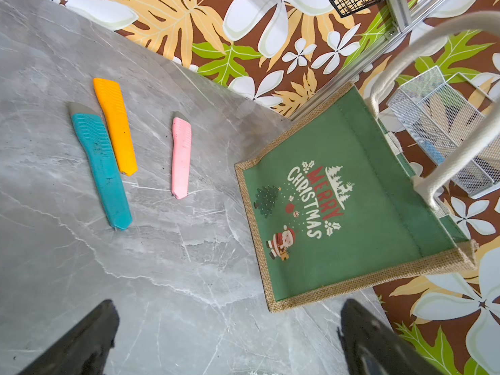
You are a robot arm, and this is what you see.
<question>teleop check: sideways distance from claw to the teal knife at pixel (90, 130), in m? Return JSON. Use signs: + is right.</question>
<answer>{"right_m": -0.164}</answer>
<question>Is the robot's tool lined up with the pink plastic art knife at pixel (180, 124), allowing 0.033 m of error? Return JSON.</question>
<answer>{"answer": false}</answer>
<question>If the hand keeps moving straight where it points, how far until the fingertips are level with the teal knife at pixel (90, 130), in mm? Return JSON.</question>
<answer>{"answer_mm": 208}</answer>
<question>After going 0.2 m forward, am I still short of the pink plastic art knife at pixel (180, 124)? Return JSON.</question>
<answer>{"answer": true}</answer>
